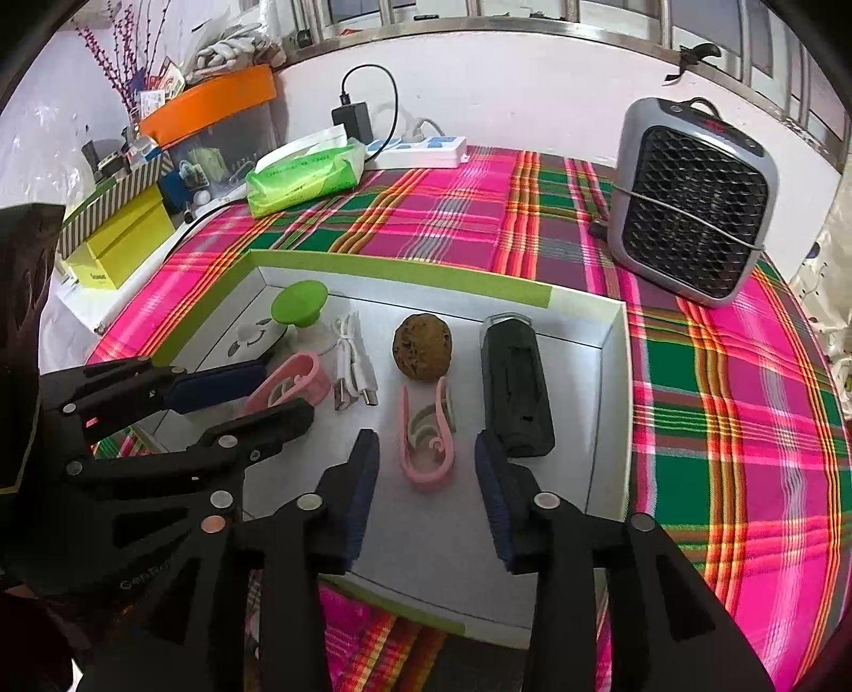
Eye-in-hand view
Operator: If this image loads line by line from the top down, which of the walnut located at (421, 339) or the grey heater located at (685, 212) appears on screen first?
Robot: the grey heater
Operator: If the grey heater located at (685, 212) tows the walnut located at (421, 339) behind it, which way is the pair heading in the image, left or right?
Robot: right
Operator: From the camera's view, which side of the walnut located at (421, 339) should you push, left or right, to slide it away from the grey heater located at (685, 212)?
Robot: right
